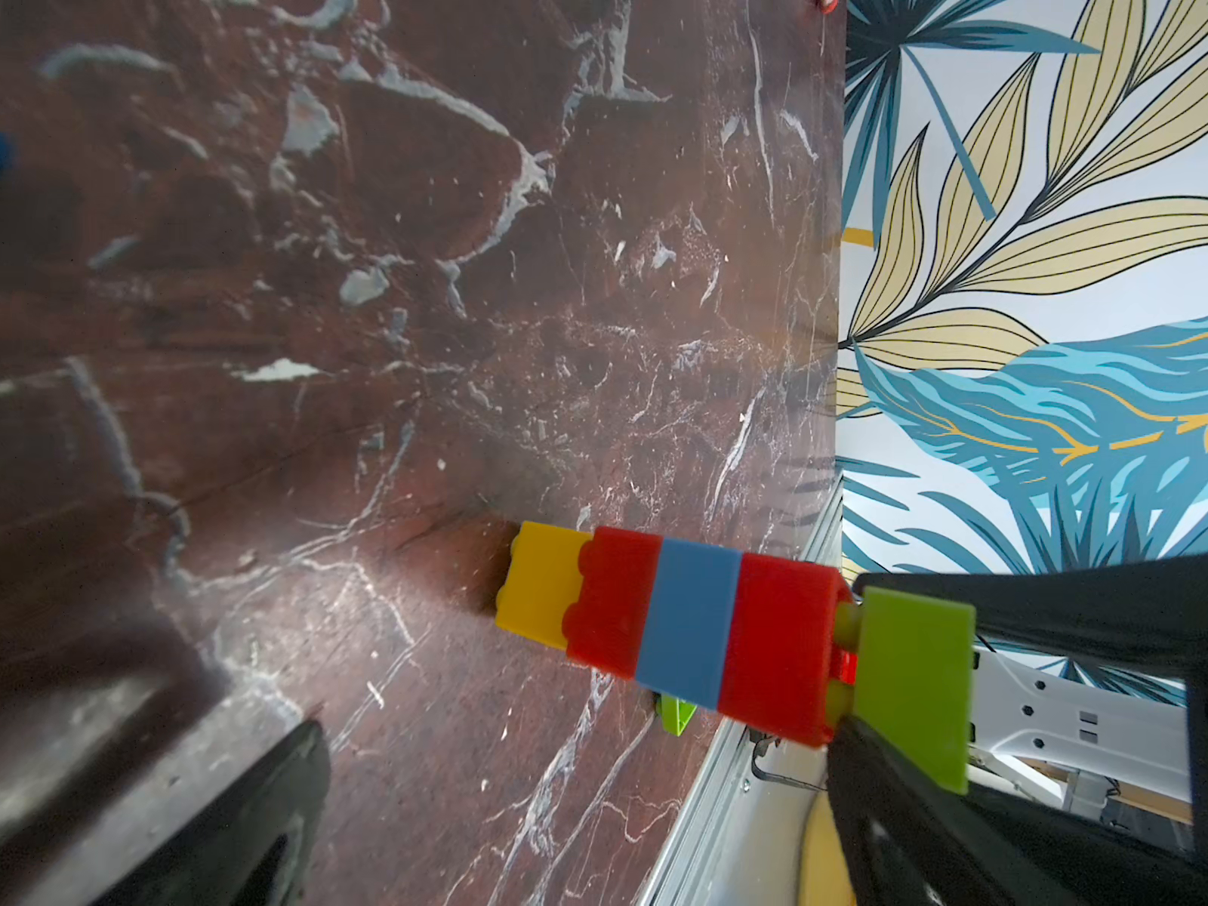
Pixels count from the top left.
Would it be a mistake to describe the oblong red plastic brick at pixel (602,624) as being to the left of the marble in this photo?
yes
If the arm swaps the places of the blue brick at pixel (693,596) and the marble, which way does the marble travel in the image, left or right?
right
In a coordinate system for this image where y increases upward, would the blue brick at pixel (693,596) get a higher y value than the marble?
no
